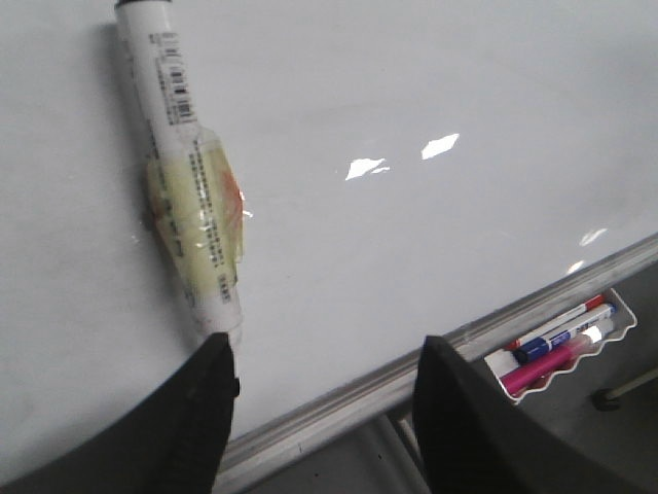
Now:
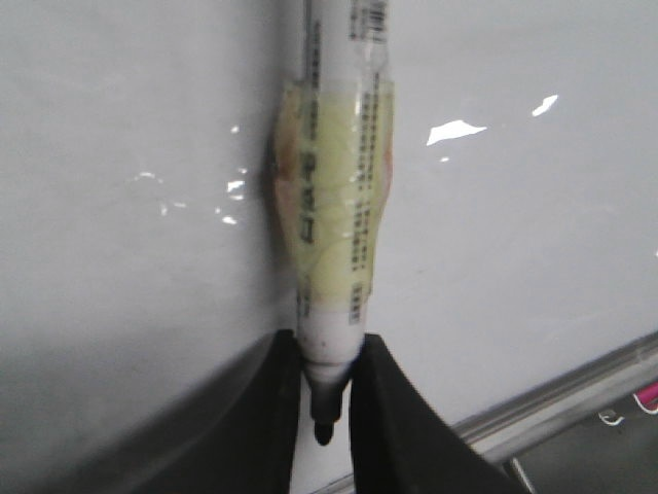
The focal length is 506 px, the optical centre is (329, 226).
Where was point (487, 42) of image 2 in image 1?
[322, 114]
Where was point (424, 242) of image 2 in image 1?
[286, 256]
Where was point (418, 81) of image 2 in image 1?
[273, 142]
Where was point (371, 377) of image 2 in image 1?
on the gripper
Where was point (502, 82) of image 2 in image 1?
[336, 141]
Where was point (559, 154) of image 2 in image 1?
[385, 190]
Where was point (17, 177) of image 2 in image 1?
out of view
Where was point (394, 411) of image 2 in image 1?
on the gripper
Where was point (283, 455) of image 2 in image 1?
on the gripper
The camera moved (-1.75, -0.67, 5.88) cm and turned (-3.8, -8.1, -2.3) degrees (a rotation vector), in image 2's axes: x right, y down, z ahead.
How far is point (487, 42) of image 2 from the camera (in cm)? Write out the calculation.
In image 1: (322, 114)
Lens distortion: small
Without the rotation = (322, 114) rotated by (3.8, 8.1, 2.3) degrees = (400, 78)
Shift in x = 400 − 487 = -87 px
Pixels from centre = 400 − 329 = 71 px
Depth = (focal length × move right − pixels from centre × move ahead) ÷ shift = (506 × (-1.75) − 71 × 5.88) ÷ (-87) = (-885.5 − 417.48) ÷ (-87) = -1302.98 ÷ (-87) = 15.0 cm
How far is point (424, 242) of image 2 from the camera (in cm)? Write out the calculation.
In image 1: (286, 256)
Lens distortion: small
Without the rotation = (286, 256) rotated by (3.8, 8.1, 2.3) degrees = (357, 222)
Shift in x = 357 − 424 = -67 px
Pixels from centre = 357 − 329 = 28 px
Depth = (focal length × move right − pixels from centre × move ahead) ÷ shift = (506 × (-1.75) − 28 × 5.88) ÷ (-67) = (-885.5 − 164.64) ÷ (-67) = -1050.14 ÷ (-67) = 15.7 cm
